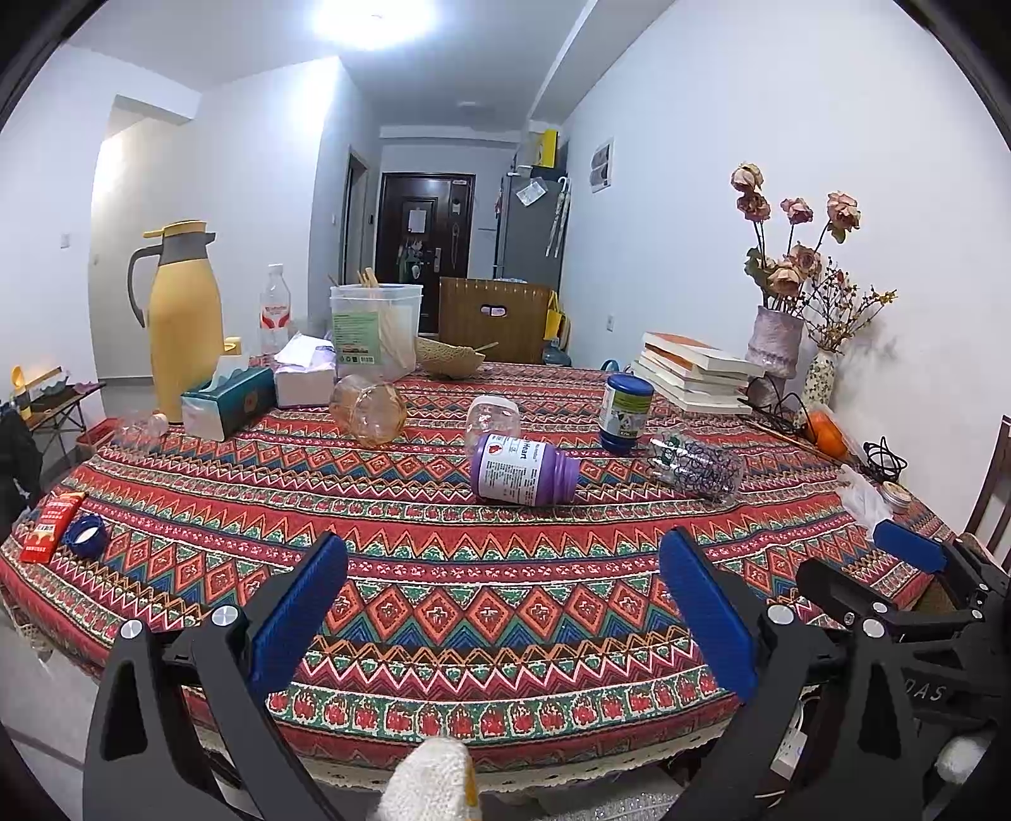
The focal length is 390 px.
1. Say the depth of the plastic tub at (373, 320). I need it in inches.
26.0 inches.
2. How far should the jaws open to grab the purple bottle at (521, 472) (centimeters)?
5.9 centimeters.
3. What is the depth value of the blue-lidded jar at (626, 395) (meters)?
0.455 meters.
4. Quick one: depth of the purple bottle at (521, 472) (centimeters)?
34.8 centimeters.
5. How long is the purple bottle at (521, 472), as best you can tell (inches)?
3.9 inches.
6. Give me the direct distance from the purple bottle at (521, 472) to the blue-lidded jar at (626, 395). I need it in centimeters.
18.8 centimeters.
